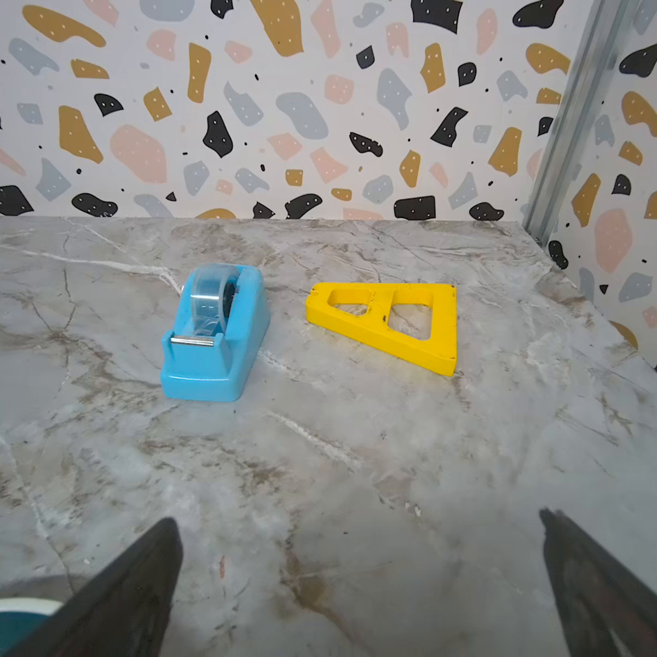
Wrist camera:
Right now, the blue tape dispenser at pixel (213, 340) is 0.16 meters from the gripper tips.
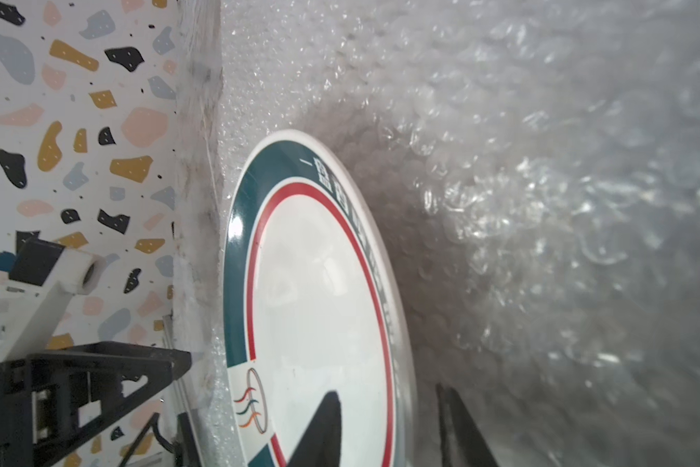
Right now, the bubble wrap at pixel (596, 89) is 0.09 meters from the gripper tips.
